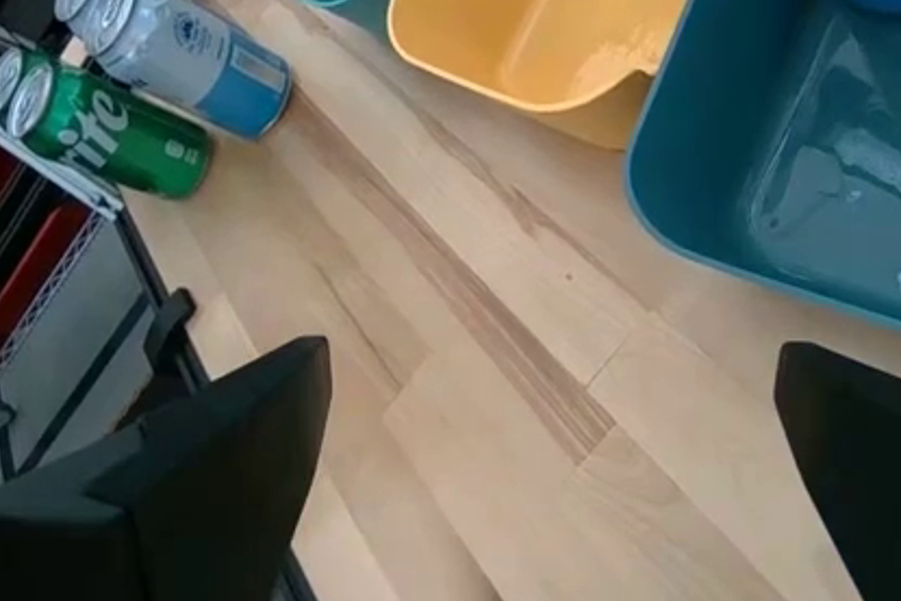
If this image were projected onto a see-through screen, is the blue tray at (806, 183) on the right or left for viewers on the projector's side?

Right.

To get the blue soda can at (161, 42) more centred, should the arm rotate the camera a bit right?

No.

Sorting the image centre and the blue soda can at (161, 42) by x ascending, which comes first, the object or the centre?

The object.

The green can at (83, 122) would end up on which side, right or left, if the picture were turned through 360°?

Left.

